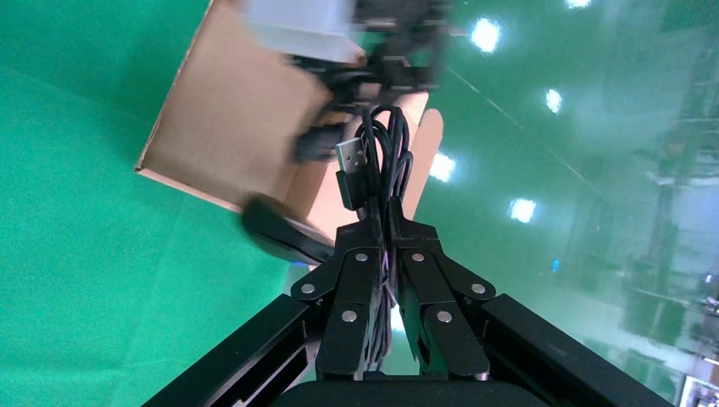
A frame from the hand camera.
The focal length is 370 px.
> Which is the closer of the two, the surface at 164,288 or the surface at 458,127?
The surface at 164,288
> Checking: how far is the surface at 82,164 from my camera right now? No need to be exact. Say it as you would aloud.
Thirty-five centimetres
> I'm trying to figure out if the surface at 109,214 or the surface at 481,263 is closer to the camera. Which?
The surface at 109,214
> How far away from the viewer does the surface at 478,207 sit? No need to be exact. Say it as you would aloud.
Seventy-three centimetres
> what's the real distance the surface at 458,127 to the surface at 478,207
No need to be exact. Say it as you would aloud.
Seventeen centimetres
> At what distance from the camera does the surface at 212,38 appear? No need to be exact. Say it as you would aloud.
Forty centimetres
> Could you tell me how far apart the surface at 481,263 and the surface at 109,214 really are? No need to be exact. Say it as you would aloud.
Sixty-four centimetres
